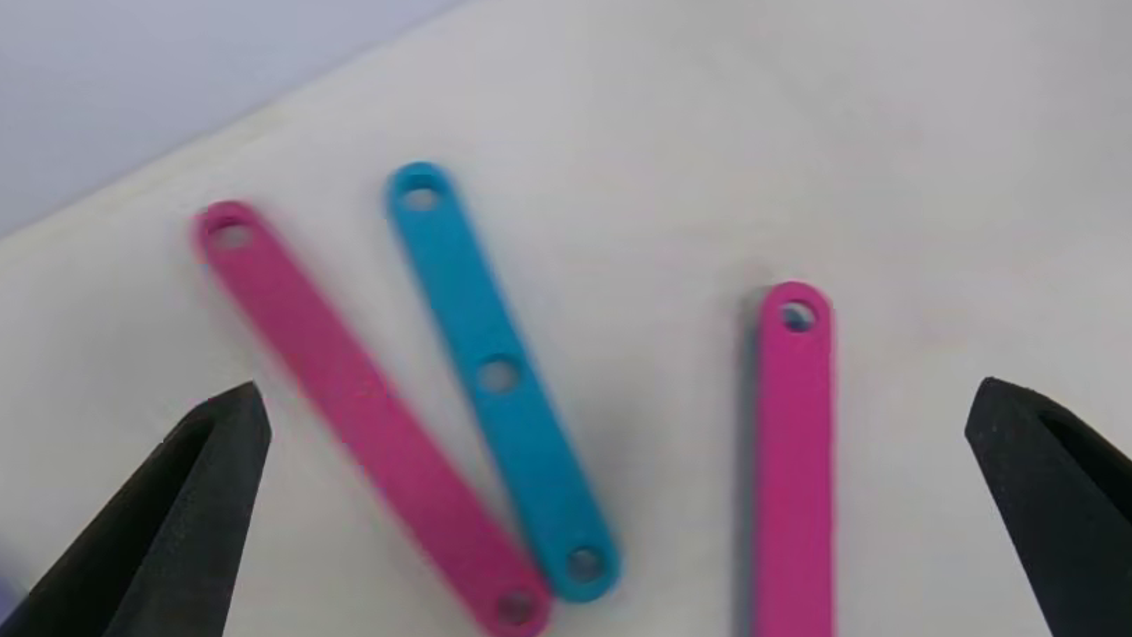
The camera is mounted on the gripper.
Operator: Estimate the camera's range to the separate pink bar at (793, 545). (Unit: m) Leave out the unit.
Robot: 0.223
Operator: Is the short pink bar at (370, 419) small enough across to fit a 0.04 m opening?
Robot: Yes
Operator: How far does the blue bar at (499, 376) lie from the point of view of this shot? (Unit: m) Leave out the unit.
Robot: 0.228
